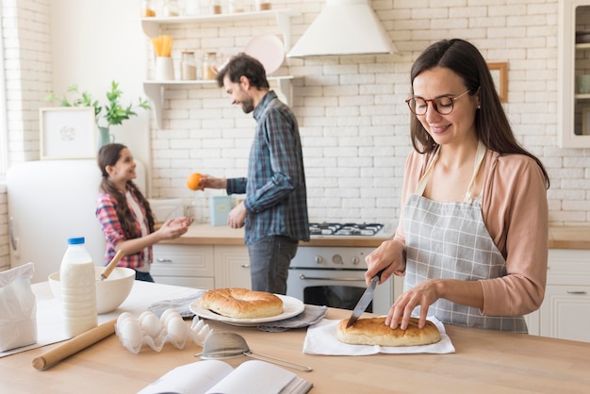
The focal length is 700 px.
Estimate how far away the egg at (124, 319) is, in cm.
182.8
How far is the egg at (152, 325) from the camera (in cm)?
179.2
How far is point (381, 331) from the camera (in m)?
1.757
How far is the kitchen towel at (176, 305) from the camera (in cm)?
215.6
